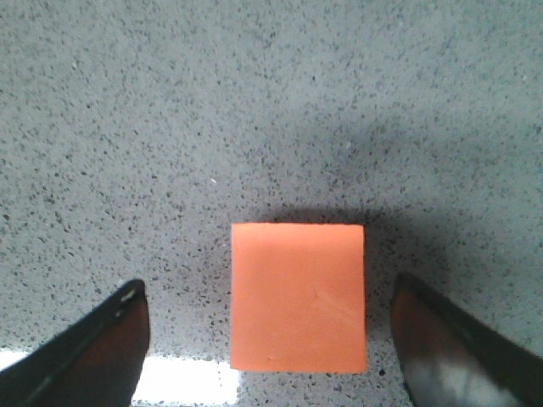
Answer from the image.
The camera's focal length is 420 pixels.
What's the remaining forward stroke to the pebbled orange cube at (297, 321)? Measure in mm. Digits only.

49

